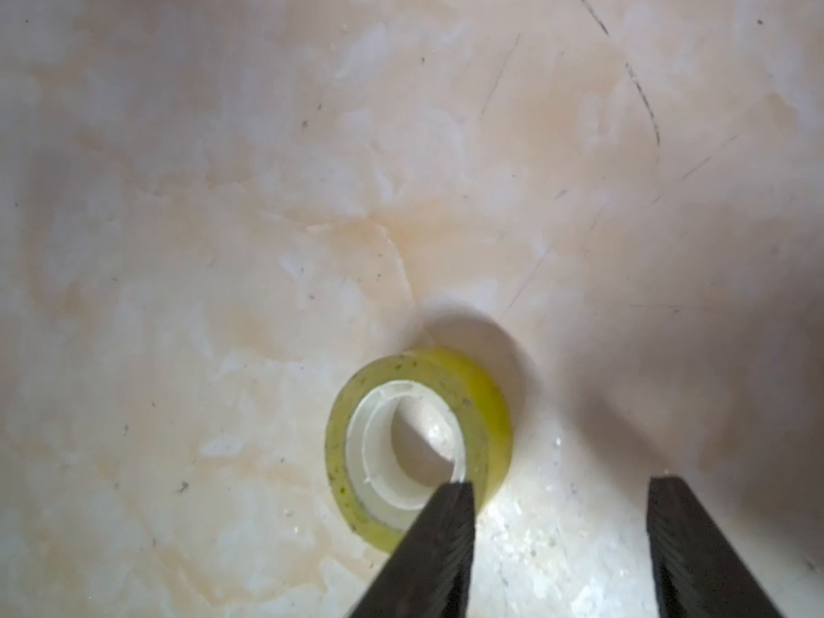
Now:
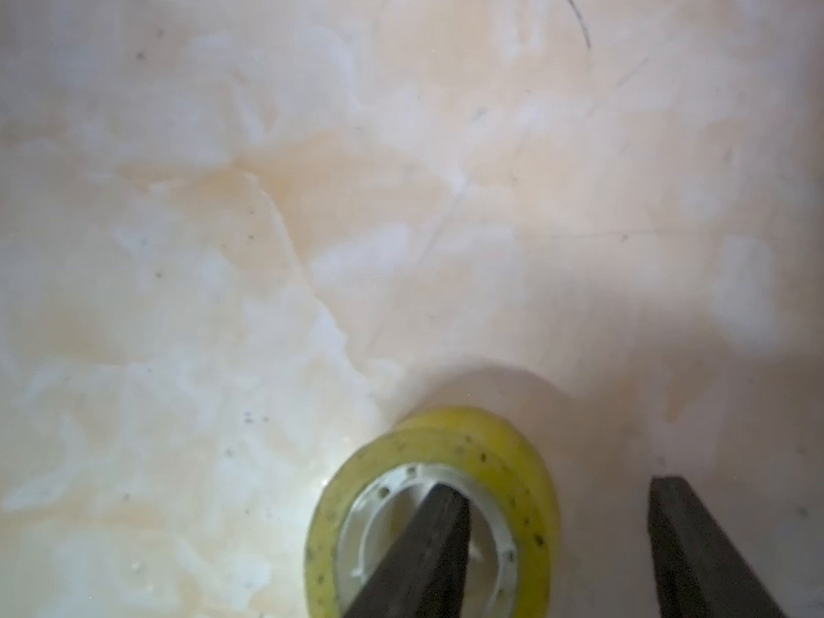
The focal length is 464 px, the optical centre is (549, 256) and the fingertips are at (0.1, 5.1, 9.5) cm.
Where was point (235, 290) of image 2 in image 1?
[366, 315]
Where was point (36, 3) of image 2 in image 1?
[233, 76]
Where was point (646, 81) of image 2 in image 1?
[706, 177]
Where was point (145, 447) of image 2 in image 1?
[297, 425]
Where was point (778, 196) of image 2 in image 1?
[818, 290]
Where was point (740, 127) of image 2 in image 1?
[787, 226]
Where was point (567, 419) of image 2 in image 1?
[615, 455]
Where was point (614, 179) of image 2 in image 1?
[670, 260]
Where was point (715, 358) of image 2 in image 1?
[746, 424]
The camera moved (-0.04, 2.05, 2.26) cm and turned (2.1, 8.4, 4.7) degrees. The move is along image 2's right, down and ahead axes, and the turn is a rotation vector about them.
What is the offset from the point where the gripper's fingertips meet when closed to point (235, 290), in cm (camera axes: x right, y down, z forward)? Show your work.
Same point in image 1: (366, 315)
Lens distortion: small
Corrected for the turn = (366, 315) rotated by (-2.1, -8.4, -4.7) degrees = (287, 356)
Disparity in y = 356 - 290 = 66 px
Pixels from centre = 356 - 256 = 100 px
Depth = (focal length * move down - pixels from centre * move ahead) / disparity = (464 * 2.05 - 100 * 2.26) / 66 = (951.2 - 226) / 66 = 725.2 / 66 = 11.0 cm
Right of the camera = (x - centre x) * depth / focal length = (235 - 549) * 11.0 / 464 = -7.4 cm
Down from the camera = (y - centre y) * depth / focal length = (290 - 256) * 11.0 / 464 = 0.8 cm
From the fingertips = (right, down, depth) - fingertips = (-7.4, 0.8, 11.0) - (0.1, 5.1, 9.5) = (-7.5, -4.3, 1.5) cm
If I closed now, would that point be between the fingertips? no
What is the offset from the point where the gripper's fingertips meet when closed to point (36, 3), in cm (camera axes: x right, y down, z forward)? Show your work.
Same point in image 1: (233, 76)
Lens distortion: small
Corrected for the turn = (233, 76) rotated by (-2.1, -8.4, -4.7) degrees = (112, 106)
Disparity in y = 106 - 3 = 103 px
Pixels from centre = 106 - 256 = -150 px
Depth = (focal length * move down - pixels from centre * move ahead) / disparity = (464 * 2.05 - (-150) * 2.26) / 103 = (951.2 - (-339)) / 103 = 1290.2 / 103 = 12.5 cm
Right of the camera ≈ -13.9 cm
Down from the camera ≈ -6.4 cm
From the fingertips = (right, down, depth) - fingertips = (-13.9, -6.4, 12.5) - (0.1, 5.1, 9.5) = (-14.0, -11.5, 3.0) cm
If I closed now, would that point be between the fingertips? no
